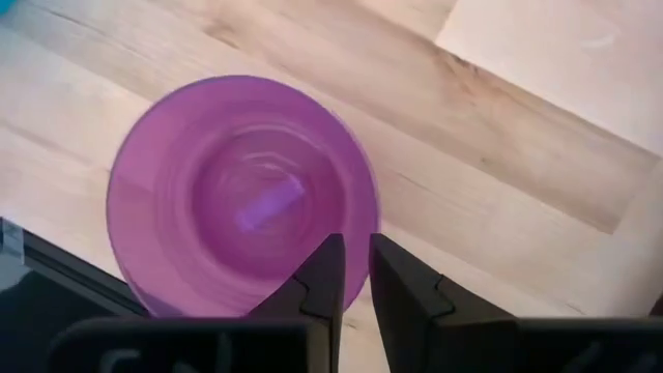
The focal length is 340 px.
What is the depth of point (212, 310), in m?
0.148
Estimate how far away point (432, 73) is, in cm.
17.0
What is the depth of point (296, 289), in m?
0.068
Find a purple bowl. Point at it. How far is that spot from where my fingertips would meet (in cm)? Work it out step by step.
Where the fingertips would meet: at (361, 246), depth ~ 10.9 cm
Purple bowl: at (242, 180), depth ~ 15.5 cm
Ahead = object depth - fingertip depth = 15.5 - 10.9 = 4.6 cm
Right of the fingertips ~ -5.0 cm
Down from the fingertips ~ -2.2 cm
Straight-line distance = sqrt(ahead**2 + right**2 + down**2) = sqrt(4.6**2 + (-5.0)**2 + (-2.2)**2) = 7.1 cm
